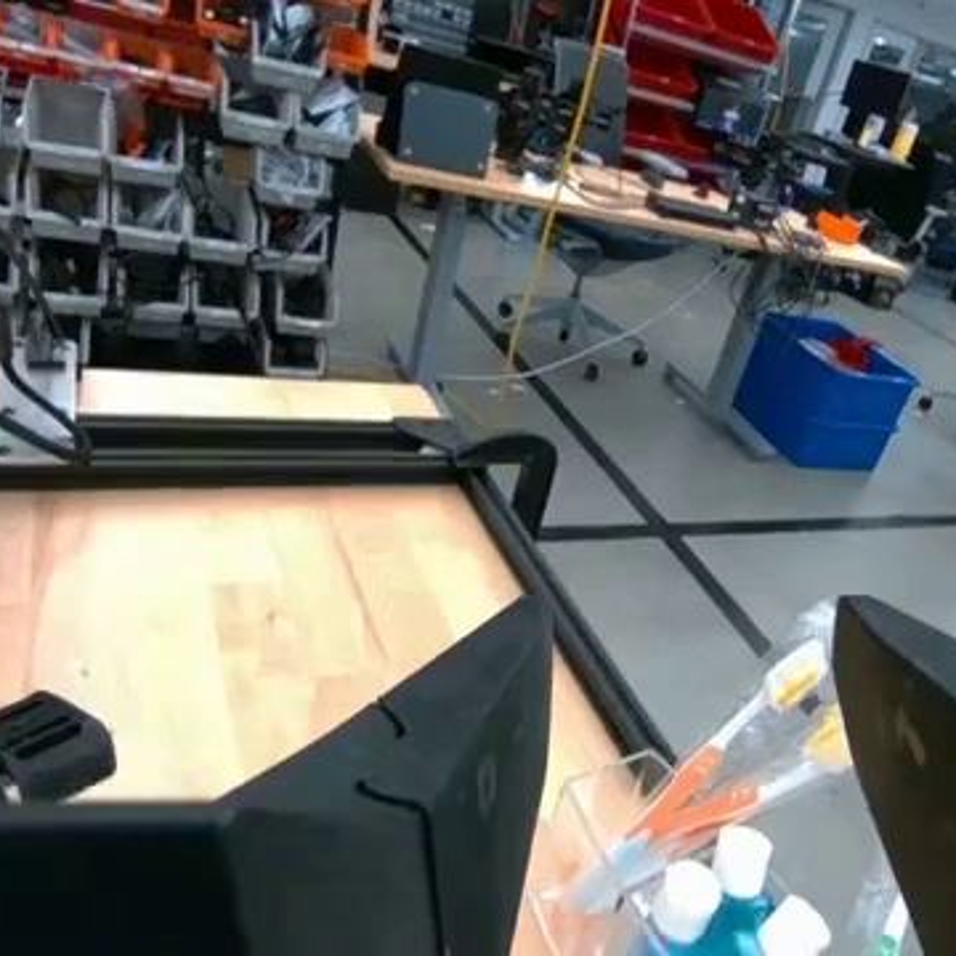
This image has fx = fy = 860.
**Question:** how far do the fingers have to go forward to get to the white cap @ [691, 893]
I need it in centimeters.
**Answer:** 15.7 cm.

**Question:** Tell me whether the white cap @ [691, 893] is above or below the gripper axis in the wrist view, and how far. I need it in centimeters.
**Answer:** Down 20.8 cm.

